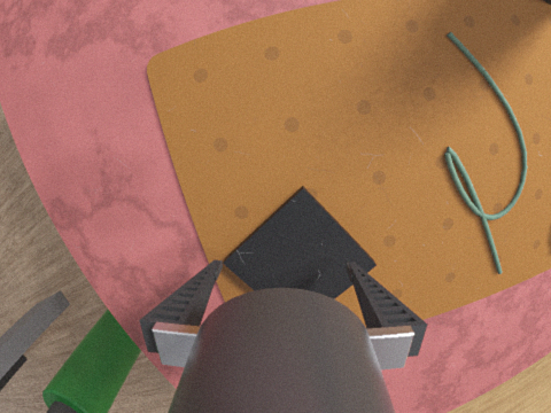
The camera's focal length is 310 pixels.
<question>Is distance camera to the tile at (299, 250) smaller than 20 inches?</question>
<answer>yes</answer>
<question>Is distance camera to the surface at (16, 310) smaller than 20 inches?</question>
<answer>no</answer>
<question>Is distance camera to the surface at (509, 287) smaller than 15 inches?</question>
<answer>yes</answer>
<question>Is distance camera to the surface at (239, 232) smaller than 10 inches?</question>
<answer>yes</answer>
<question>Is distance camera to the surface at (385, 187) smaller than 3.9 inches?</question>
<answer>no</answer>
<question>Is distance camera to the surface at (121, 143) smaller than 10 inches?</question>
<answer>yes</answer>
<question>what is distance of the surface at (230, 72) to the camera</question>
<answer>That's 7.2 inches.</answer>
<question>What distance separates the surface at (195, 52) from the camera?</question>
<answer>About 7.0 inches from the camera.</answer>
